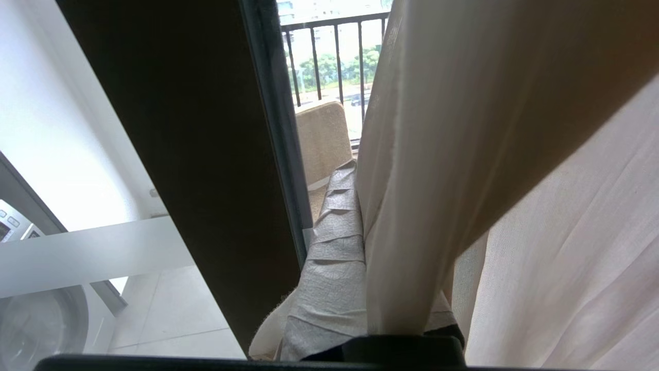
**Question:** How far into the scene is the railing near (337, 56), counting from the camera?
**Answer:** approximately 162.5 cm

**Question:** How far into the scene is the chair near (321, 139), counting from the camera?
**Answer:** approximately 152.6 cm

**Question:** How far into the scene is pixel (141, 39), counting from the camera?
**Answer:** approximately 20.0 cm

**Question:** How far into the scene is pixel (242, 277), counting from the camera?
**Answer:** approximately 30.6 cm

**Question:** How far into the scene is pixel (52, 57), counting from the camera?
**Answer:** approximately 132.0 cm

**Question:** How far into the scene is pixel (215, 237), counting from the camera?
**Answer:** approximately 28.0 cm

